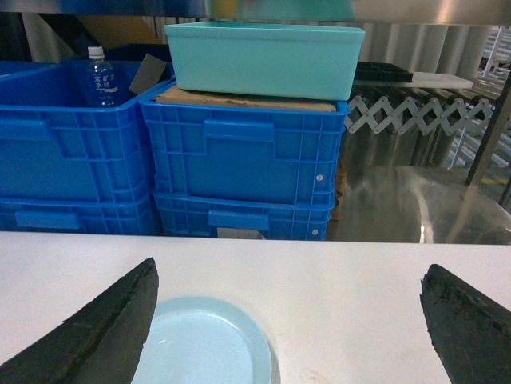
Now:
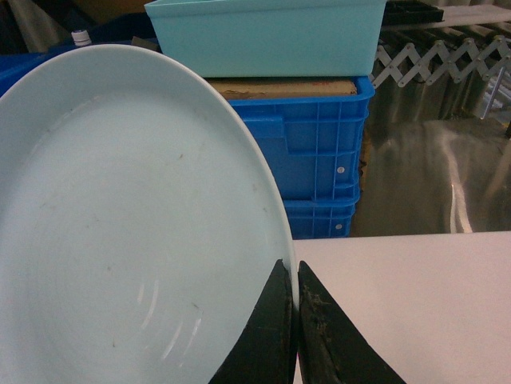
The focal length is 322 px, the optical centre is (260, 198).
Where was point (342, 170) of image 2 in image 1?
[321, 177]
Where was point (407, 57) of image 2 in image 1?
[382, 108]
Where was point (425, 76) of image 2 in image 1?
[397, 126]
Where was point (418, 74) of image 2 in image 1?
[391, 124]
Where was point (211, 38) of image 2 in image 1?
[217, 58]
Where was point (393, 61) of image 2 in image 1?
[369, 110]
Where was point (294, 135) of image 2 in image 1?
[281, 142]
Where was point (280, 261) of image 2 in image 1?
on the gripper
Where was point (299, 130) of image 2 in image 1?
[286, 137]
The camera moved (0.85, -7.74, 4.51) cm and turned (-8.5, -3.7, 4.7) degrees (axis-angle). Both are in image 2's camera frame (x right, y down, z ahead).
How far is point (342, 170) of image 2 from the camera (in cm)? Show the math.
In image 1: (321, 177)
Lens distortion: small
Corrected for the turn = (321, 177) rotated by (8.5, 3.7, -4.7) degrees = (340, 122)
Shift in y = 122 - 170 = -48 px
Pixels from centre = 122 - 198 = -76 px
Depth = (focal length * move down - pixels from centre * move ahead) / shift = (322 * (-7.74) - (-76) * 4.51) / (-48) = (-2492.28 - (-342.76)) / (-48) = -2149.52 / (-48) = 44.8 cm
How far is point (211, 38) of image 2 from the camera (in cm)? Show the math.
In image 1: (217, 58)
Lens distortion: small
Corrected for the turn = (217, 58) rotated by (8.5, 3.7, -4.7) degrees = (221, 2)
Shift in y = 2 - 38 = -36 px
Pixels from centre = 2 - 198 = -196 px
Depth = (focal length * move down - pixels from centre * move ahead) / shift = (322 * (-7.74) - (-196) * 4.51) / (-36) = (-2492.28 - (-883.96)) / (-36) = -1608.32 / (-36) = 44.7 cm
